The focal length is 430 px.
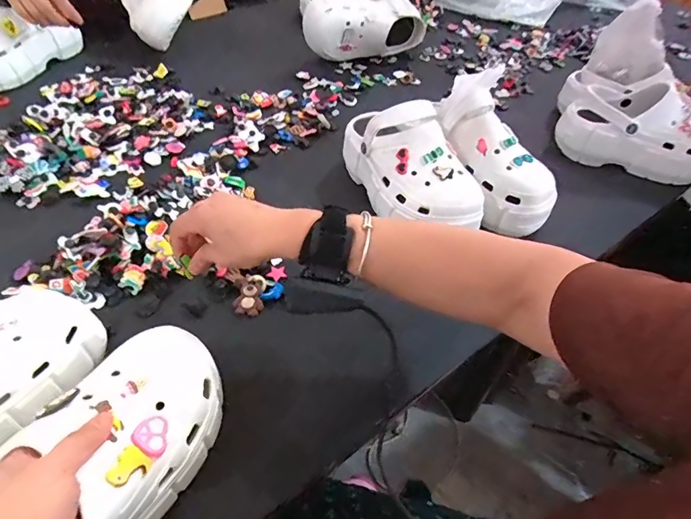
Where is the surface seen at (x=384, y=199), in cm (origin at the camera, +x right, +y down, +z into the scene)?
(5.1, -7.9, 57.0)

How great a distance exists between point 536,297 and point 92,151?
645 millimetres

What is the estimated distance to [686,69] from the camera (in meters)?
1.068

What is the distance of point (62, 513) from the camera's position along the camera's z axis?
24.4cm

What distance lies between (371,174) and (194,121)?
0.339 meters

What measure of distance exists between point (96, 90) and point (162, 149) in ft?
0.721

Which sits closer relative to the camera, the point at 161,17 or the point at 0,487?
the point at 0,487

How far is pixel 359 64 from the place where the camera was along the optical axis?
34.85 inches

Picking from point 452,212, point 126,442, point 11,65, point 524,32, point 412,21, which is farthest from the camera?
point 524,32

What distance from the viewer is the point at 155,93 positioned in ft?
2.490

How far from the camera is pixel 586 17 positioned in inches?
47.34

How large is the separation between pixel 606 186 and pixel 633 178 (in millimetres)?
38

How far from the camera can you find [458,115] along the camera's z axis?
1.924 feet

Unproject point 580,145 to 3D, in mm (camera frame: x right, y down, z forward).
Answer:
(383, -186, 704)

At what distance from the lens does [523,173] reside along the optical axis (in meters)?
0.560

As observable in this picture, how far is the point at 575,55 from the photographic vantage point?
3.394ft

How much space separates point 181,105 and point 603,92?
70.0 cm

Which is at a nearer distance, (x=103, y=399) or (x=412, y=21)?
(x=103, y=399)

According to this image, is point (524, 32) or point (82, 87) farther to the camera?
point (524, 32)

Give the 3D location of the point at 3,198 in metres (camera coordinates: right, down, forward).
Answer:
(-0.467, -0.084, 0.592)

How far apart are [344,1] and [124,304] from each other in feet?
2.218

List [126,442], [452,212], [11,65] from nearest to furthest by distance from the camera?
[126,442] → [452,212] → [11,65]

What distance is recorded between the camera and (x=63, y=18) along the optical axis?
69.5 centimetres
